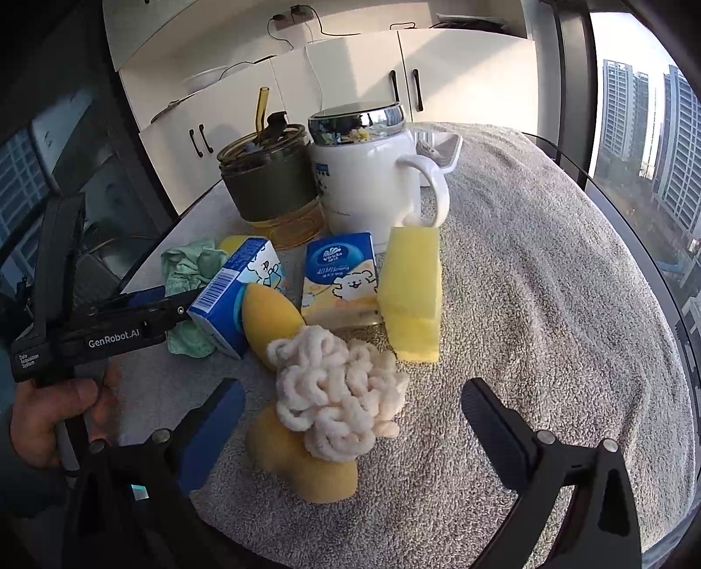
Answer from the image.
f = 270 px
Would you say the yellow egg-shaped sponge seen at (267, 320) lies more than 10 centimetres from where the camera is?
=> Yes
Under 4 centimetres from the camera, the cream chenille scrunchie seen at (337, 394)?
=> No
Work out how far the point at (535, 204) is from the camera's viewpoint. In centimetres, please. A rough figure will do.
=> That's 24 centimetres.
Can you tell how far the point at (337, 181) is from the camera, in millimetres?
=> I'd say 184 millimetres.
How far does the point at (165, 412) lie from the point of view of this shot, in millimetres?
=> That's 160 millimetres.
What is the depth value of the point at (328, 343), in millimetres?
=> 119 millimetres from the camera.
